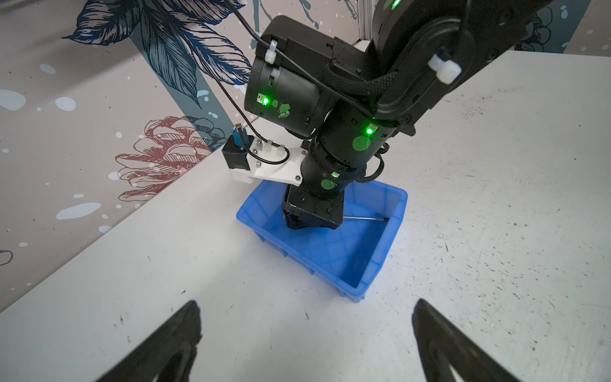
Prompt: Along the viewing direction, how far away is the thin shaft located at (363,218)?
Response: about 31.1 cm

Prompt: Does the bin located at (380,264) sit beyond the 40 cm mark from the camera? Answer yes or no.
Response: no

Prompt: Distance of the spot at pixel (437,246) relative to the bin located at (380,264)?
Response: about 10.6 cm

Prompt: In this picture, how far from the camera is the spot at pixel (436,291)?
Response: about 24.1 cm

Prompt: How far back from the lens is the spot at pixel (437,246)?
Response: about 27.0 cm

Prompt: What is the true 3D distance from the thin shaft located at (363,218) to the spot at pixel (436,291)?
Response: about 11.6 cm

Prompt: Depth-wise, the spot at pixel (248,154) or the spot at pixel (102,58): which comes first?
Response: the spot at pixel (248,154)

